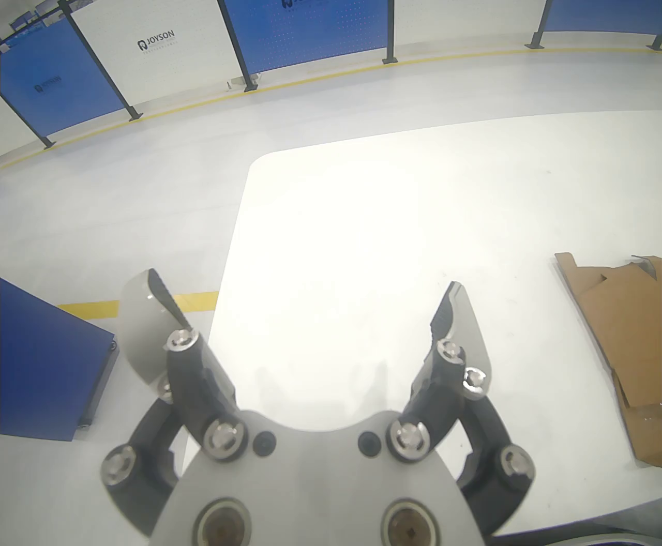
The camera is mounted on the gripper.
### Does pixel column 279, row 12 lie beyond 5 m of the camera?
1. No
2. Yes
1

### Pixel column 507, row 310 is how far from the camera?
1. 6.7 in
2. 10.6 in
2

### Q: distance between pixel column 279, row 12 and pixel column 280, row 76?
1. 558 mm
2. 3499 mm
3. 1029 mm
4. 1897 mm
1

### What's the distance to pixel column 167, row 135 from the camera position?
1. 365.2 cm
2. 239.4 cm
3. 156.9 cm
2

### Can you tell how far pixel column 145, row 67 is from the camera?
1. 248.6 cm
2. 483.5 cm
1

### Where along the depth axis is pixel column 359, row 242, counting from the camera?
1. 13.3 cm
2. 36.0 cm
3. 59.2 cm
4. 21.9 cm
2

